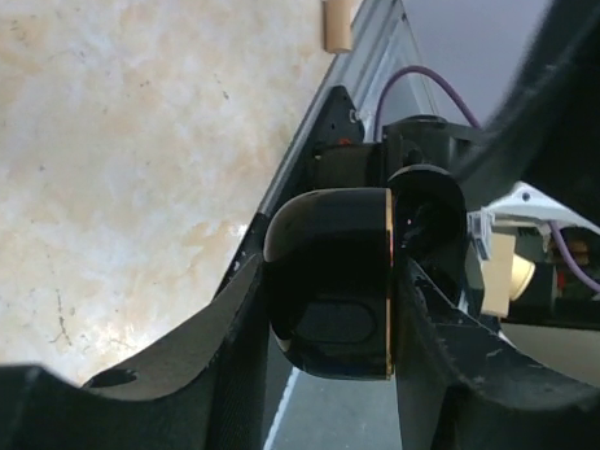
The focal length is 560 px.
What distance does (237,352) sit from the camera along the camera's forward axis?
3.56 inches

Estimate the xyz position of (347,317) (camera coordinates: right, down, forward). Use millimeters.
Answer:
(11, 21, 129)

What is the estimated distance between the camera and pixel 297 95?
1.639 feet

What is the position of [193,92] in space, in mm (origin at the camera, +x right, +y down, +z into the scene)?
(-73, -92, 389)

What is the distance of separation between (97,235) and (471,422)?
0.293 m

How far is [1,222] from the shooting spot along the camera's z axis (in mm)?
278

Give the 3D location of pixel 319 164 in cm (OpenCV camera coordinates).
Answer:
(1.8, -5.4, 49.2)

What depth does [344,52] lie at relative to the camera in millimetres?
546

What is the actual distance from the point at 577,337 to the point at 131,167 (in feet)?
13.504

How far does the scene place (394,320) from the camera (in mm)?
130

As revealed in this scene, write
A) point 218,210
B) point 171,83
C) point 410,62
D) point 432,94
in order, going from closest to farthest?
point 171,83 < point 218,210 < point 410,62 < point 432,94

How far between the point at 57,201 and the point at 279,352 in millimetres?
229

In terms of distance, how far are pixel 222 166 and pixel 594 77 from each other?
27.7 cm

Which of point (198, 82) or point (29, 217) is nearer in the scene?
point (29, 217)

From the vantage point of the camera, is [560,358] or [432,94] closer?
[432,94]

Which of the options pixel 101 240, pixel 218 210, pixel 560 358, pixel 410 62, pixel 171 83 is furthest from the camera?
pixel 560 358

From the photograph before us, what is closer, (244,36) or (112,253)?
(112,253)

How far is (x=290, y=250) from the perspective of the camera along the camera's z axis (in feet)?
0.416

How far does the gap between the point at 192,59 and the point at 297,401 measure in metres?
0.299

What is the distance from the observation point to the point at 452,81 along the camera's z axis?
30.28 inches

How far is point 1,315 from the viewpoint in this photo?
0.280 m

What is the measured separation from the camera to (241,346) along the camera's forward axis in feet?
0.305

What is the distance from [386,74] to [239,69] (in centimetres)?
28.0
